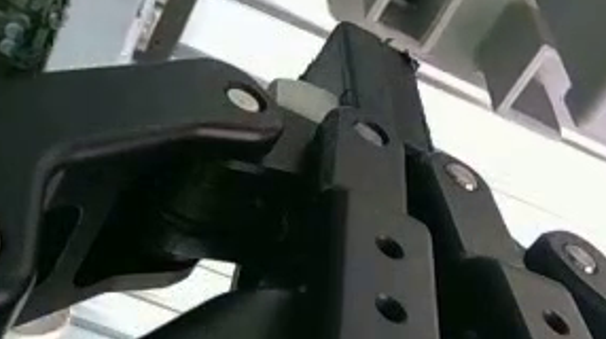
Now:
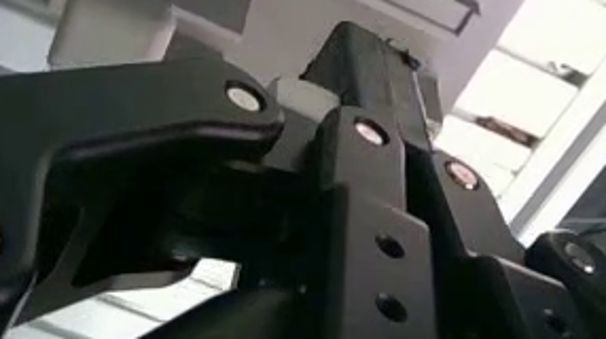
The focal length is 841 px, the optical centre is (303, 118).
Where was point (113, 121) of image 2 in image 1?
on the gripper
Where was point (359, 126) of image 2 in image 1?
moved
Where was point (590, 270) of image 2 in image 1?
on the gripper
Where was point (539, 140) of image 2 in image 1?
out of view
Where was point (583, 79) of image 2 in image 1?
out of view
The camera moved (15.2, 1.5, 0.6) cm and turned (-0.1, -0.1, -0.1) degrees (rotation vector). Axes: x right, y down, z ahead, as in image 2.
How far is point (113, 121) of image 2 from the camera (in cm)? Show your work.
Same point in image 1: it moves with the camera, so can't triangulate
Depth by eye ~ 9.6 cm
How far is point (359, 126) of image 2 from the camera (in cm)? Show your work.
Same point in image 1: it moved, so can't triangulate
Depth by eye ~ 12.5 cm
